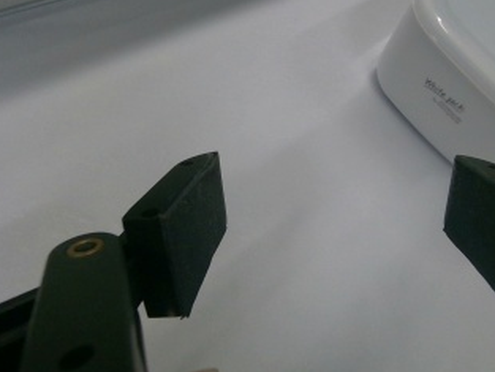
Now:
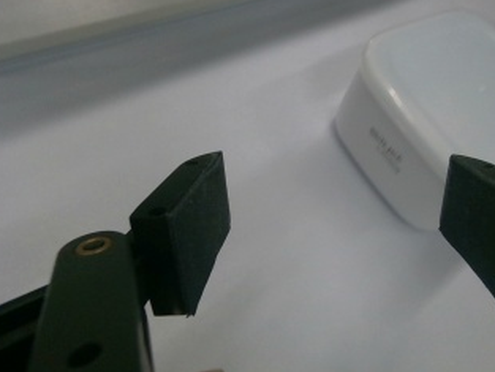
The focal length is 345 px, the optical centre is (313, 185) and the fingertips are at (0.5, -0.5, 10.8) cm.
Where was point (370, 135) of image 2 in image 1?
[425, 86]
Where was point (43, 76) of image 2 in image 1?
[25, 35]
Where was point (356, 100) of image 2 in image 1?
[403, 47]
